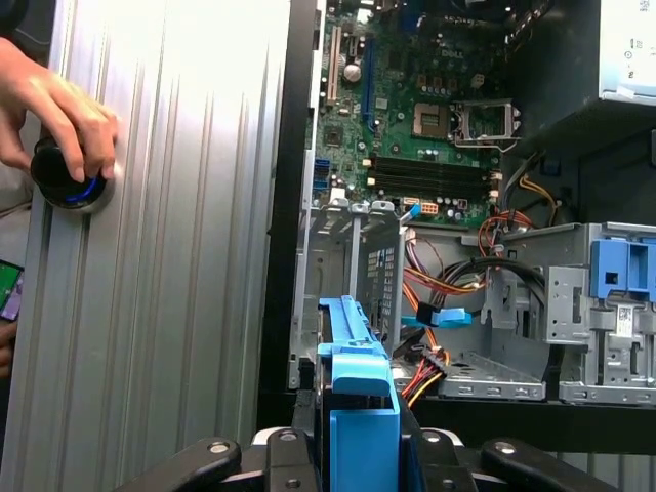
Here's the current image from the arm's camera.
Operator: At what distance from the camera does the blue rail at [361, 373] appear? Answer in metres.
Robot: About 0.120 m.
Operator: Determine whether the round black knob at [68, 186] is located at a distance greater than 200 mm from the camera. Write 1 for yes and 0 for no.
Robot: 1
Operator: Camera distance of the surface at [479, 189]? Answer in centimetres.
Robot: About 45.9 cm.
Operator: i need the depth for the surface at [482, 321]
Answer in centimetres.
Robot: About 41.4 cm.
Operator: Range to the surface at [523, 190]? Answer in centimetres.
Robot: About 47.8 cm.
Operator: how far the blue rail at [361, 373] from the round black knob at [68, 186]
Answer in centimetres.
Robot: About 39.1 cm.
